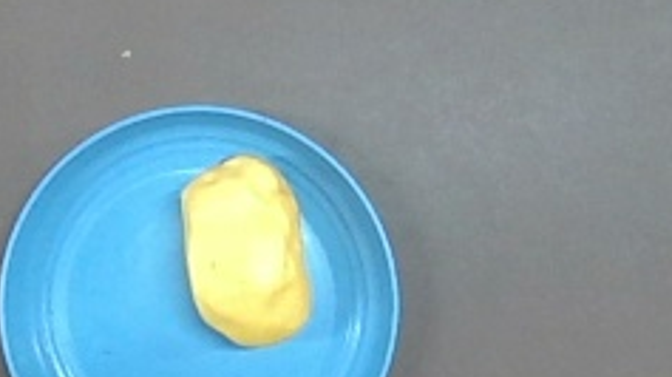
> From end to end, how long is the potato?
9.2 centimetres
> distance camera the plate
55.7 centimetres
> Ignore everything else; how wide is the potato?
5.7 centimetres
